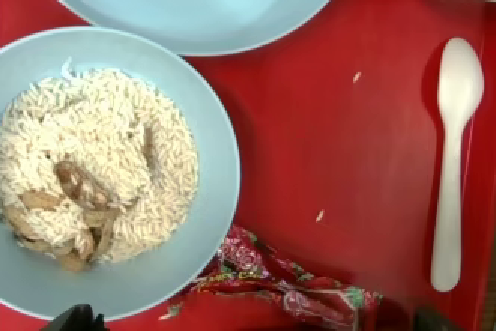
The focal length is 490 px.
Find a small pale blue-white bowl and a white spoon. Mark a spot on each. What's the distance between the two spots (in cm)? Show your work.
Small pale blue-white bowl: at (21, 279), depth ≈ 20.5 cm
White spoon: at (462, 75), depth ≈ 29.2 cm
Difference in the image plane ≈ 24.4 cm
Depth difference = 29.2 - 20.5 = 8.7 cm
Total distance = sqrt(difference in the image plane^2 + depth difference^2) = sqrt(24.4^2 + 8.7^2) = 25.9 cm
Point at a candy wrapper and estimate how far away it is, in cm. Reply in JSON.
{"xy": [248, 270], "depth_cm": 26.5}
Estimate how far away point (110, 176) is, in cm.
21.9
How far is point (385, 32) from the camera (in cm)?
27.8
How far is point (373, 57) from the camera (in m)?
0.278
